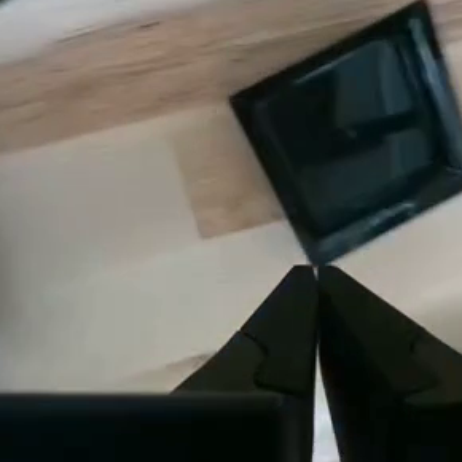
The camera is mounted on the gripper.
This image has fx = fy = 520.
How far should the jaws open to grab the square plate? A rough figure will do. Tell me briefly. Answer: Edge to edge, the square plate spans 7 cm.
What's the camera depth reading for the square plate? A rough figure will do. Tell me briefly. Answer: From the viewpoint of this photo, the square plate is 16 cm away.
